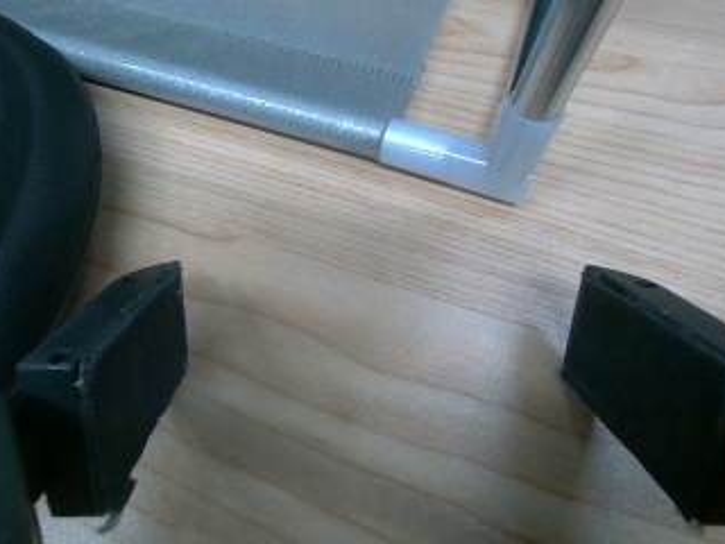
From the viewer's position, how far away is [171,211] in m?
0.119

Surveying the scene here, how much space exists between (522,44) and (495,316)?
3.46 inches

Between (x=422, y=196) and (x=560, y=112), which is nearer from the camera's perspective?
(x=560, y=112)

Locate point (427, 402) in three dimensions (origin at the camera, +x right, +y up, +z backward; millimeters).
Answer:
(13, -27, -102)

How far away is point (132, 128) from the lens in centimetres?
13.0

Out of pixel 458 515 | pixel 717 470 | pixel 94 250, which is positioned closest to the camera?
pixel 717 470

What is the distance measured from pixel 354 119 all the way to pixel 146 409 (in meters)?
0.084

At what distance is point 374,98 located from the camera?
0.431 feet

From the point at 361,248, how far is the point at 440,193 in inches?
1.02

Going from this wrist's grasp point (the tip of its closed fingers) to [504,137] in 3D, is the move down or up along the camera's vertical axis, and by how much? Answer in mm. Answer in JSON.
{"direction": "up", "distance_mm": 38}

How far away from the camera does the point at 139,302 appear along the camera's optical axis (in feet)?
0.235

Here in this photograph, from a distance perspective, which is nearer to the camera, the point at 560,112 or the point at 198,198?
the point at 560,112

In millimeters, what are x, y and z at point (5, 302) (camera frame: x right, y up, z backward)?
(-62, -5, -81)

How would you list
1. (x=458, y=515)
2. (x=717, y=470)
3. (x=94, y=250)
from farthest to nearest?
(x=94, y=250)
(x=458, y=515)
(x=717, y=470)

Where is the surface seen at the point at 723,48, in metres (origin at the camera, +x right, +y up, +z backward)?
(0.110, 0.068, -0.158)

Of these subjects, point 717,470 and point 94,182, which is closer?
point 717,470

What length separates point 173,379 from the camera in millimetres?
87

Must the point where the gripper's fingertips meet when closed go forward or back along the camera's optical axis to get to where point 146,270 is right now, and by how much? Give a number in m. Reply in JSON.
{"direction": "back", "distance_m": 0.029}

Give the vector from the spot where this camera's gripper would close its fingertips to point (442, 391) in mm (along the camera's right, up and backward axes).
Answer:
(16, -16, 10)

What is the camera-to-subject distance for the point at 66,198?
94 millimetres

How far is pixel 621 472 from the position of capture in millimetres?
98

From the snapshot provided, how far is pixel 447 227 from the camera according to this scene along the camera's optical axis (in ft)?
0.399

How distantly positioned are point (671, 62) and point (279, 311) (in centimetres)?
14.0

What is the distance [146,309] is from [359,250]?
5.6 centimetres

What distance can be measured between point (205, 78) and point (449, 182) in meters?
0.070

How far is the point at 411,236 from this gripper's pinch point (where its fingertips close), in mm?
21

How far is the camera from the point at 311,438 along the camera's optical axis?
3.81 inches
